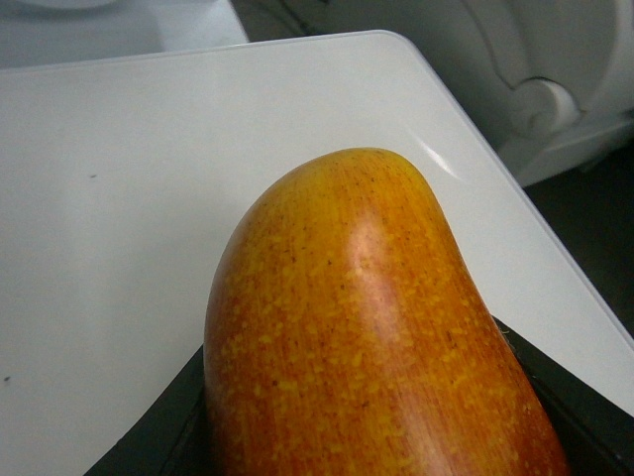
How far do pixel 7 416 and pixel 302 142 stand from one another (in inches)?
5.77

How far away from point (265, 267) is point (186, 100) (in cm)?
14.9

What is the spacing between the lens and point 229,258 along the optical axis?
0.07 m

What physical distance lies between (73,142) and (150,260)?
65 millimetres

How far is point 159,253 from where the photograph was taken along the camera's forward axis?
5.73 inches

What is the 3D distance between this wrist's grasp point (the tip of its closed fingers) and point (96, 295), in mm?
94

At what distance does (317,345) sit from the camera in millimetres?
59

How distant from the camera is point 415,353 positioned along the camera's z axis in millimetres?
60

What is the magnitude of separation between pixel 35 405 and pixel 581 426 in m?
0.14

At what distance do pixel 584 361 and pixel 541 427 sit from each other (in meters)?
0.12

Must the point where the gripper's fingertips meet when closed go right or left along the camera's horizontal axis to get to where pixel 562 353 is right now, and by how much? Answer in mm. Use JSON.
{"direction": "right", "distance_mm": 83}

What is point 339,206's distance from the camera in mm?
68

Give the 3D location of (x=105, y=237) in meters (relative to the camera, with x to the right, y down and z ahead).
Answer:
(-0.081, -0.003, 0.146)

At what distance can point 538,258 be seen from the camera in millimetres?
184

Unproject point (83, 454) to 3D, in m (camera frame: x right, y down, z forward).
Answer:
(-0.067, 0.057, 0.109)

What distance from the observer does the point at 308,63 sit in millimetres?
214

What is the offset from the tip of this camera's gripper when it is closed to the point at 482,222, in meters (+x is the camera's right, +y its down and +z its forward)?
(0.065, -0.034, 0.088)

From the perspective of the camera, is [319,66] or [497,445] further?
[319,66]

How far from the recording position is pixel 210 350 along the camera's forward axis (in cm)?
6.8

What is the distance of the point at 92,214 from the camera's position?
14.9cm

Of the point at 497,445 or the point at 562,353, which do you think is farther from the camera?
the point at 562,353

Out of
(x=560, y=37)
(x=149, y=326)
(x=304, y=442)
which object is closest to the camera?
(x=304, y=442)

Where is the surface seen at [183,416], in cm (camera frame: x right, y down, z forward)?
(-2.5, 2.9, 6.9)

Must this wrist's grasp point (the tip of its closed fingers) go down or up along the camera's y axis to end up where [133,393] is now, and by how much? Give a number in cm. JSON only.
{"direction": "down", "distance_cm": 2.2}

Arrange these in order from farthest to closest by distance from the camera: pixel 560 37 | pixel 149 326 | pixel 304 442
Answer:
pixel 560 37 → pixel 149 326 → pixel 304 442

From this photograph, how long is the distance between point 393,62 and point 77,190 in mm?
174

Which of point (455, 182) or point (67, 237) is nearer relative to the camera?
point (67, 237)
